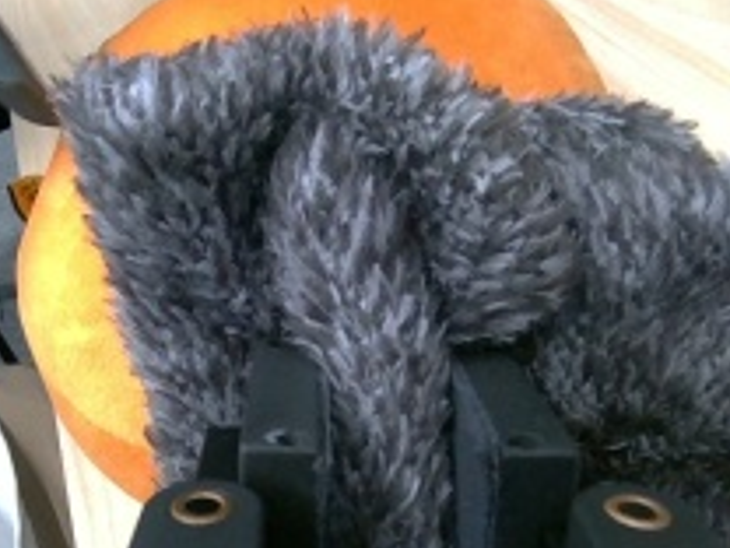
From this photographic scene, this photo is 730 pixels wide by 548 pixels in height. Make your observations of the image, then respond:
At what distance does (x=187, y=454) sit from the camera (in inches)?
3.56

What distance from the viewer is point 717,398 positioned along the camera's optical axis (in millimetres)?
90

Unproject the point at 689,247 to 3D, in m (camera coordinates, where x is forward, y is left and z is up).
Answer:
(0.091, -0.037, 0.003)

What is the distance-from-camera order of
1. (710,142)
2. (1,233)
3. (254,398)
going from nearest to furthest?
1. (254,398)
2. (710,142)
3. (1,233)

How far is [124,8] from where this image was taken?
1.238ft

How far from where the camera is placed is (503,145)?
0.087m

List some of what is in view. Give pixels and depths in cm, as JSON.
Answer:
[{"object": "grey fuzzy cloth", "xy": [538, 261], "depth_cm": 8.6}]

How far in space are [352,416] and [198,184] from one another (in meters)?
0.030

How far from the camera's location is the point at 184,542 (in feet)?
0.200

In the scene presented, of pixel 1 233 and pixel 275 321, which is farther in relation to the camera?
pixel 1 233

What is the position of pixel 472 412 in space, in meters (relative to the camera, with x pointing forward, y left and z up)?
(0.080, -0.011, -0.015)

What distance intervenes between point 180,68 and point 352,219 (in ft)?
0.081

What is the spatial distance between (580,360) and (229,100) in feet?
0.163

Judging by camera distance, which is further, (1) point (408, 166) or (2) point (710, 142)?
(2) point (710, 142)

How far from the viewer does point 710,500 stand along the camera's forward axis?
0.307ft

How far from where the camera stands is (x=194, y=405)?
0.089 m

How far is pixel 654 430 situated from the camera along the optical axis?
0.092 metres

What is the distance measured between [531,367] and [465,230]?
0.062 feet
